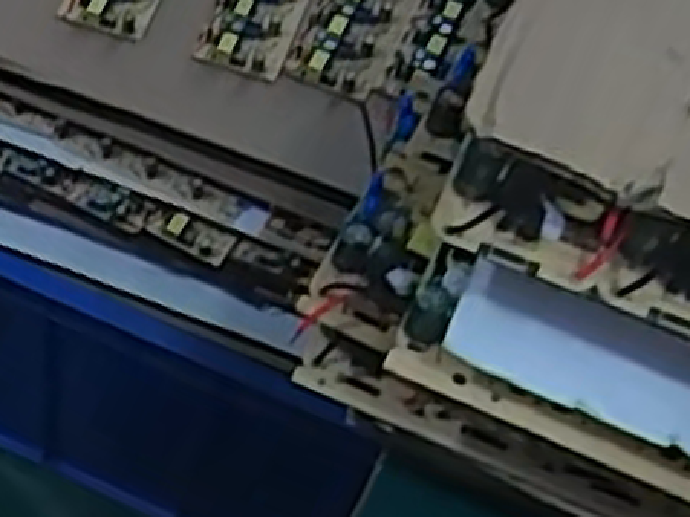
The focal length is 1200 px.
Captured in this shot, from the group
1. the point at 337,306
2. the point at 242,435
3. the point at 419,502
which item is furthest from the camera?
the point at 242,435

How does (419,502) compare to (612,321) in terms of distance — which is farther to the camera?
(419,502)

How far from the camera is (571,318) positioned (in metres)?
0.280

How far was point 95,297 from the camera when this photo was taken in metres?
0.848

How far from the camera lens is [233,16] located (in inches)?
33.04

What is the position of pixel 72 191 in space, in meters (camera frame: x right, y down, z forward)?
(-0.189, -0.048, 0.825)

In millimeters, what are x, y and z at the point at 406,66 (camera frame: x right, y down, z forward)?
(38, -129, 846)

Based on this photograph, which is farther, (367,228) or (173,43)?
(173,43)

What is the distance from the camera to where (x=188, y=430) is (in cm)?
92.1

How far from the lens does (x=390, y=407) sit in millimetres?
326

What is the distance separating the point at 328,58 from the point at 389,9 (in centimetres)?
6.8

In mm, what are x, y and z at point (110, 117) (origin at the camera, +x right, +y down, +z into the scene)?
(-157, -96, 802)

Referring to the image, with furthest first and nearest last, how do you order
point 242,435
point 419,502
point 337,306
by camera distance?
point 242,435
point 419,502
point 337,306

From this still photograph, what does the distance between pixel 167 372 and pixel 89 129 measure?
187 mm

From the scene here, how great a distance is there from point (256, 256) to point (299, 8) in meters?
0.176

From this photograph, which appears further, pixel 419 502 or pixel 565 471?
pixel 419 502

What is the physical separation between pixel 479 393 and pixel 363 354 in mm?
46

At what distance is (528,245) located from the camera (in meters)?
0.255

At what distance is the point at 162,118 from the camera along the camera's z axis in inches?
31.40

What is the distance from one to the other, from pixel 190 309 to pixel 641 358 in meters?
0.641

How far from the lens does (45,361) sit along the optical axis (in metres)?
0.932

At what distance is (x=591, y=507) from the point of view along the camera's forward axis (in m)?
0.322

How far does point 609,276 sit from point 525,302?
3.0 cm
